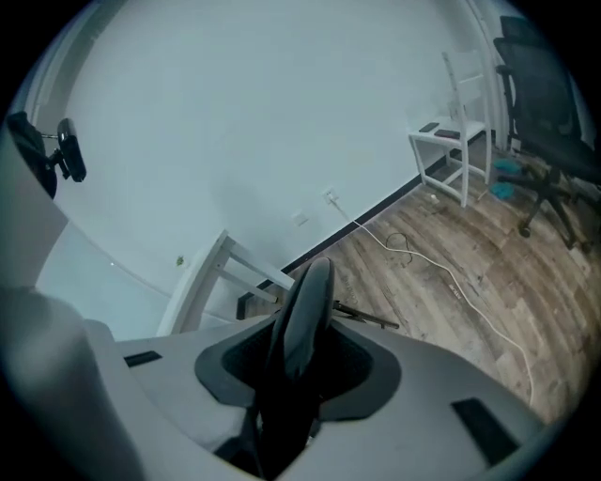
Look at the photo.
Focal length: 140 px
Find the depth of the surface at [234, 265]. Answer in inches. I'd estimate 44.2 inches.
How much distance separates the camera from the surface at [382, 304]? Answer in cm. The camera is 66.4 centimeters from the surface at [382, 304].
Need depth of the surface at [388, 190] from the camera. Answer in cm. That's 90.2 centimeters.
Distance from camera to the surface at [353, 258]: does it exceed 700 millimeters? Yes.
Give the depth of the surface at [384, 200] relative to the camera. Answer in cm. It's 94.0 centimeters away.
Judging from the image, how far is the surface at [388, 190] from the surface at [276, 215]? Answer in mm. Approximately 828 millimeters.
